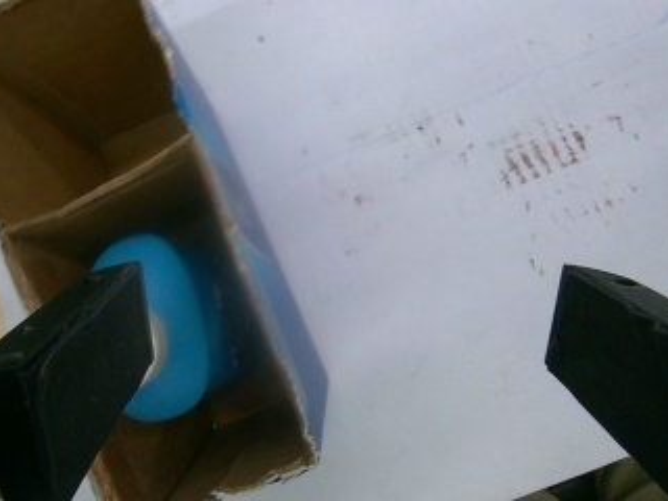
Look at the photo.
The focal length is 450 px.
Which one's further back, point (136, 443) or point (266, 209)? The more distant is point (266, 209).
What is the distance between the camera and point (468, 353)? The depth is 36cm.
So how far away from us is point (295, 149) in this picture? Close to 36cm.
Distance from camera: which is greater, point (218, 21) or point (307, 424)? It would be point (218, 21).
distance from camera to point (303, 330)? I'd say 33cm.
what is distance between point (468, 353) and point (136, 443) Approximately 25cm.
